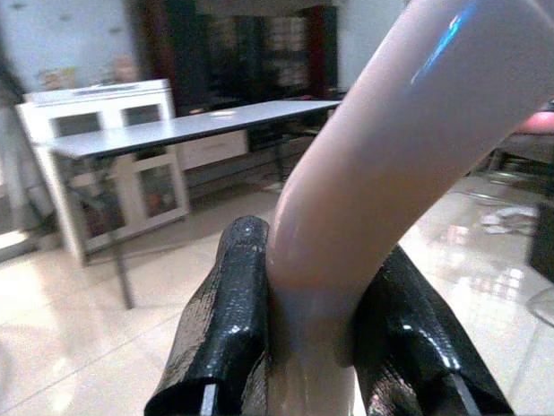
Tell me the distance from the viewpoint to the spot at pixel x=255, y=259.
I'd estimate 7.4 centimeters.
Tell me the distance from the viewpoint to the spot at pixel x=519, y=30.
I'd estimate 6.9 centimeters.
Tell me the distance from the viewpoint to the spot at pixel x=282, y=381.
I'd estimate 7.5 centimeters.
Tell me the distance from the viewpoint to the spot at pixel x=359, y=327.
I'd estimate 6.9 centimeters.
